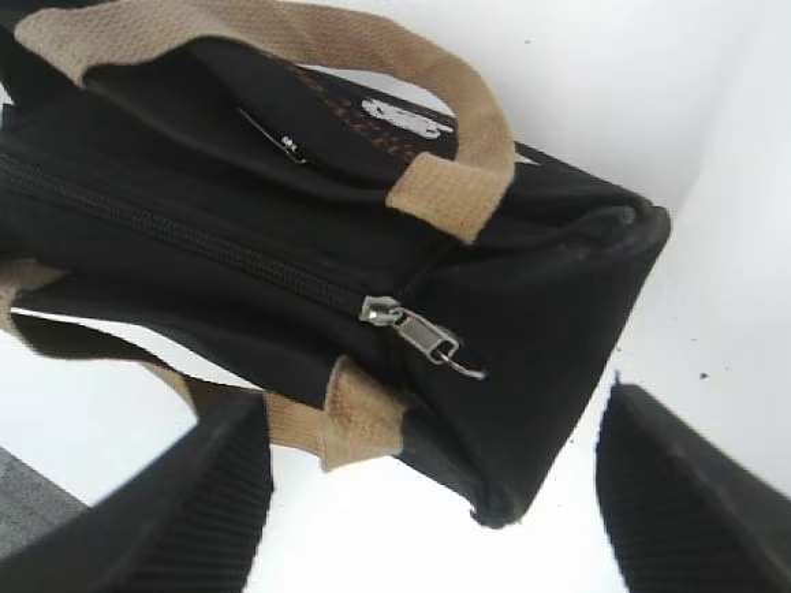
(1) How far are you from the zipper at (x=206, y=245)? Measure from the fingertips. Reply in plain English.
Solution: The zipper at (x=206, y=245) sits 9.7cm from the gripper's fingertips.
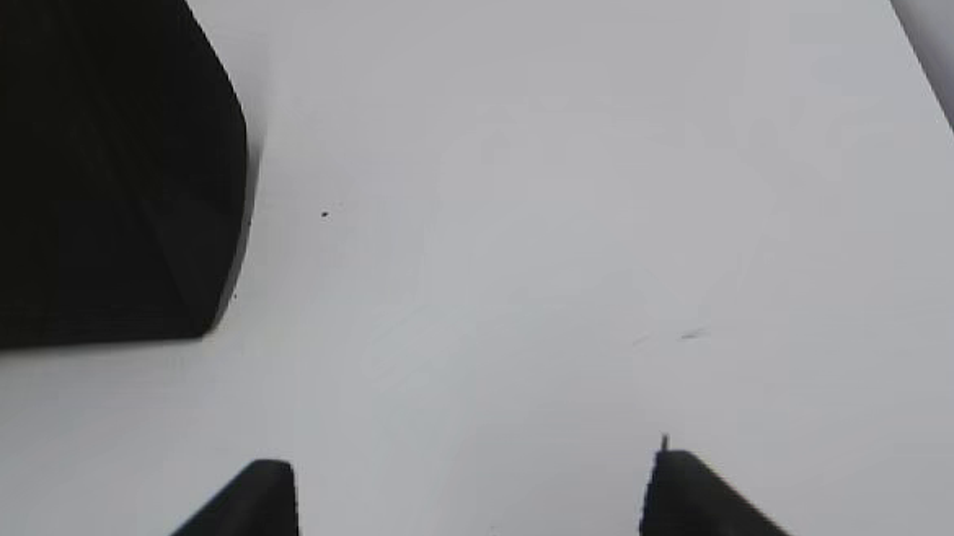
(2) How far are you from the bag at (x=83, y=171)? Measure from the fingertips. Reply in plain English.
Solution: The bag sits 28.5cm from the gripper's fingertips.
